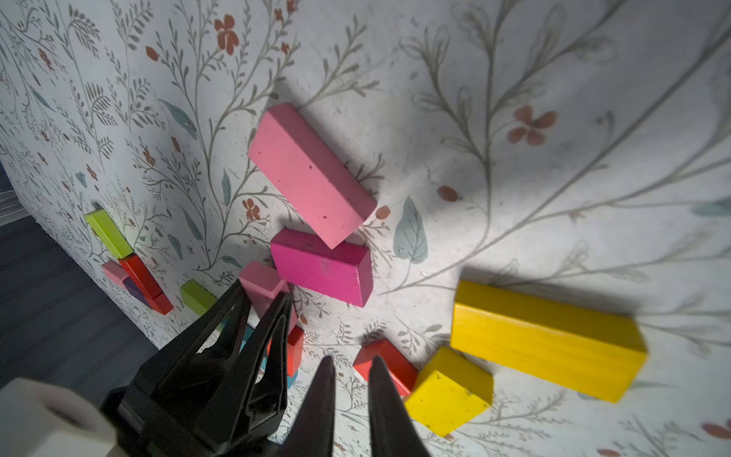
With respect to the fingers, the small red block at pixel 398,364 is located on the right.
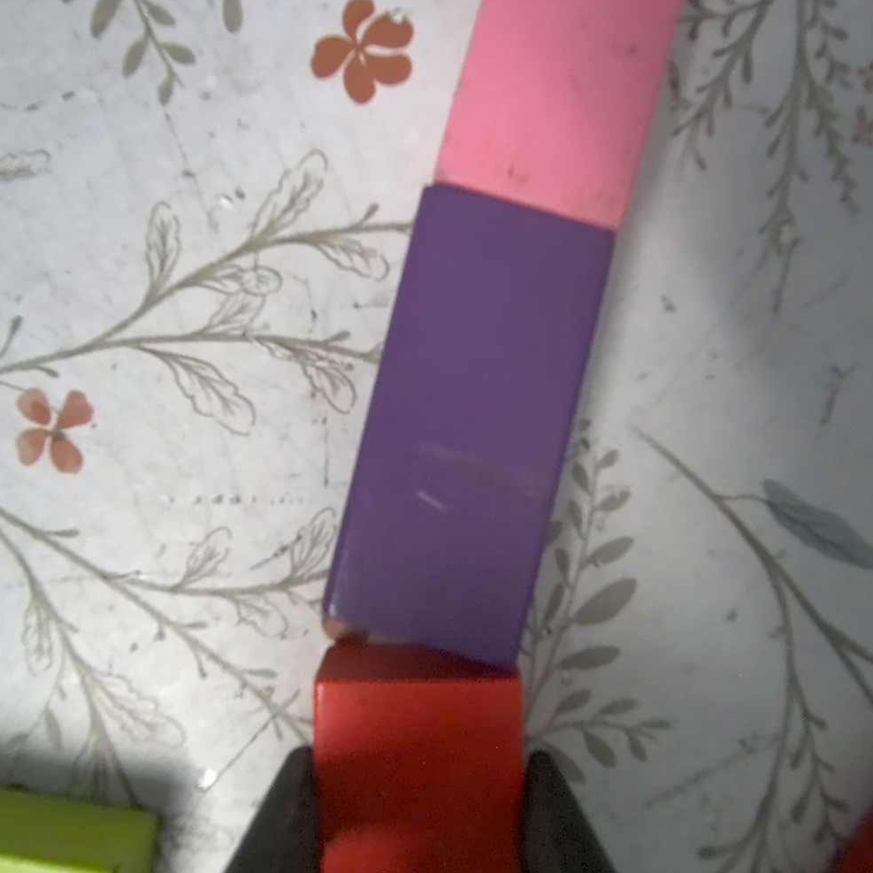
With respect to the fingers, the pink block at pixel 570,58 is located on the right.
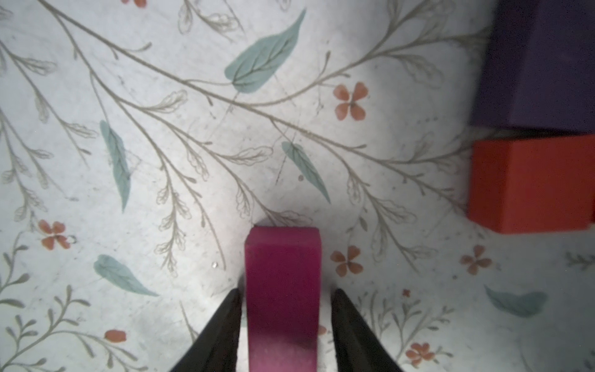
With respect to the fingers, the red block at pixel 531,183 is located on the right.
